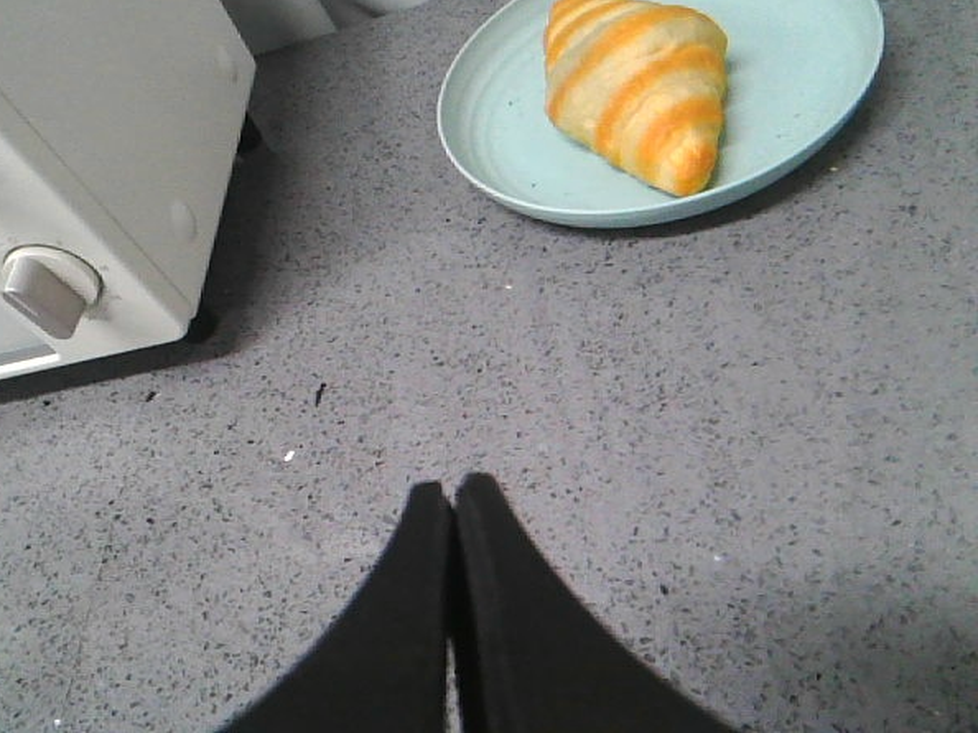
Compute the distance along the gripper's forward axis from the finger tips to the round pale teal plate at (501, 126). (Unit: inches) Tell me briefly. -> Estimated 13.1 inches.
How should I move — left/right, up/down — so the gripper aims at the round pale teal plate at (501, 126)? (Unit: inches) Tell me briefly. -> I'd say 1.1 inches right and 0.7 inches up.
